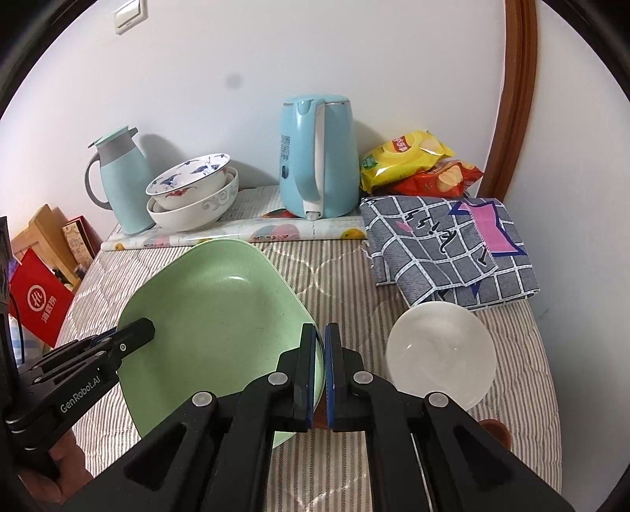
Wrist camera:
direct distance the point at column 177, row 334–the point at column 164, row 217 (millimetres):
272
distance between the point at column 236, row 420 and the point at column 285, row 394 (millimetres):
21
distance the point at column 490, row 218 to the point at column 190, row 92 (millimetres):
610
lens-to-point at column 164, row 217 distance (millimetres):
341
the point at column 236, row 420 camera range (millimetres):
55
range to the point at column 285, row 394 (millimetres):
72
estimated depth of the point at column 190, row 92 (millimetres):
348
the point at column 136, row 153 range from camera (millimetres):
359
